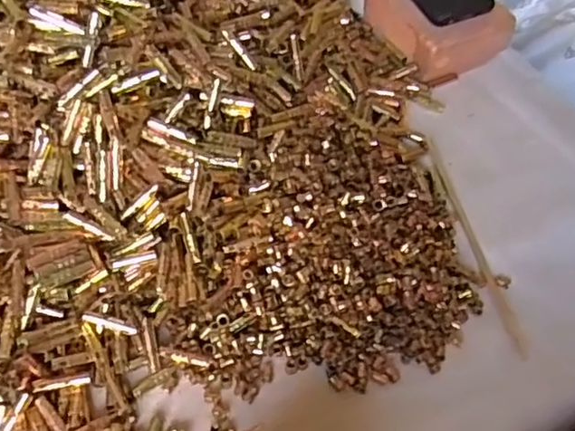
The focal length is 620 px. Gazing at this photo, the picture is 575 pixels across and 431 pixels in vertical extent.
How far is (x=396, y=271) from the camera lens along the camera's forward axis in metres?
0.47

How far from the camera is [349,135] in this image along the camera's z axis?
0.55m

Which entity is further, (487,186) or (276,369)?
(487,186)

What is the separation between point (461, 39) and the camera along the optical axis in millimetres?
630

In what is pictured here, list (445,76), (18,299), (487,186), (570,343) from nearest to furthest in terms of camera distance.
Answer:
(18,299)
(570,343)
(487,186)
(445,76)

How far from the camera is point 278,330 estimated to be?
1.559 ft

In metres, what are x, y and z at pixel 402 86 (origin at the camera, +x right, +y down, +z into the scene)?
(0.116, -0.130, 0.628)

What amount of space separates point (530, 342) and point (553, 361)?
0.070 feet

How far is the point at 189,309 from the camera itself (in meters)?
0.47

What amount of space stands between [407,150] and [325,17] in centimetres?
14.5

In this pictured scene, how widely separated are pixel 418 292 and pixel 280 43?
0.23 m

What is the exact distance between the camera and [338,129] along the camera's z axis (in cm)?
54.5

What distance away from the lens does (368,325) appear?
0.47 meters

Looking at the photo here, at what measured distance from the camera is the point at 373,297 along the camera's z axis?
471mm

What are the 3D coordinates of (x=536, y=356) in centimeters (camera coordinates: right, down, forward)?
(19.0, 10.8, 47.8)

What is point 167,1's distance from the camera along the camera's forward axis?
49.6 centimetres

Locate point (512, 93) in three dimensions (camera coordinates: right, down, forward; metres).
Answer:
(0.233, -0.126, 0.646)

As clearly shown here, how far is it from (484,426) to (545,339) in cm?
8.8

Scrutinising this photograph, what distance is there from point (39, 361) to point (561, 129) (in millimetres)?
514

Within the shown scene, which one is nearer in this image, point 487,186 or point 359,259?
point 359,259

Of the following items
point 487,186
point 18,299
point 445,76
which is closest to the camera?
point 18,299

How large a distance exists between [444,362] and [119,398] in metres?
0.24
